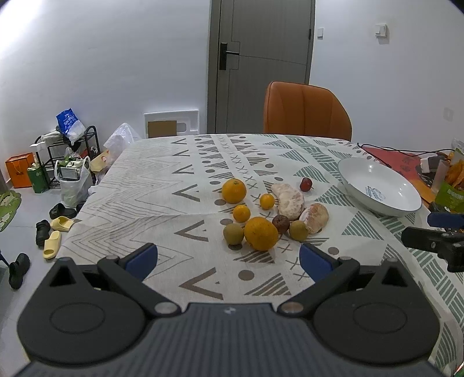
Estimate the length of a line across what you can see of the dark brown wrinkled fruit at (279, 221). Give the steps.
Real size ≈ 2.5 cm
Opposite edges: (274, 216), (287, 229)
Size in the image = √((287 - 274)² + (229 - 216)²) = 18 px
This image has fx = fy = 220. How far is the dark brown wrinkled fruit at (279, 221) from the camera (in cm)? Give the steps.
Distance from the camera = focal length · real size / size in the image = 220 · 2.5 / 18 = 30.6 cm
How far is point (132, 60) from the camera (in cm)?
133.7
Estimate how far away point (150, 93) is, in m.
1.52
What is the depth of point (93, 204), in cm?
31.0
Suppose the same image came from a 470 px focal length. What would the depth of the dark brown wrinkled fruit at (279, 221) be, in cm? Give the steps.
Distance from the camera = focal length · real size / size in the image = 470 · 2.5 / 18 = 65.3 cm
